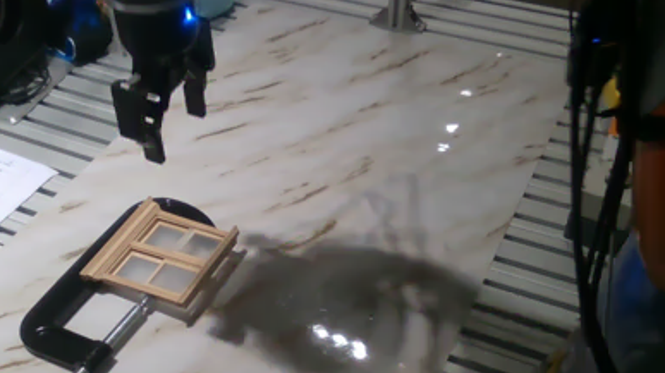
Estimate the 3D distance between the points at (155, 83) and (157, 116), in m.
0.034
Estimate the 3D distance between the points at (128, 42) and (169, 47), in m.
0.039
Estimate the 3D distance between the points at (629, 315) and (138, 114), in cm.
47.4
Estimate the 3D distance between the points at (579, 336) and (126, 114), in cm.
46.5
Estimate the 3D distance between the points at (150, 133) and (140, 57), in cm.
7.8
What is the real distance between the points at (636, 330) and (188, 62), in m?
0.479
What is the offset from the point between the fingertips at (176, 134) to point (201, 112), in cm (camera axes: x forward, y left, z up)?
1.3, -2.6, 2.7
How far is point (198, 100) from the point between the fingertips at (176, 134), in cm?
4.4
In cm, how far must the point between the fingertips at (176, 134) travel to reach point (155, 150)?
5.0
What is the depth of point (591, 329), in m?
0.703
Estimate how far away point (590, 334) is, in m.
0.704
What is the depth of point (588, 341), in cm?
70.5
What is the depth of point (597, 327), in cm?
69.8
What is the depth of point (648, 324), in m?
0.671
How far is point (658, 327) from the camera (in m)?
0.667
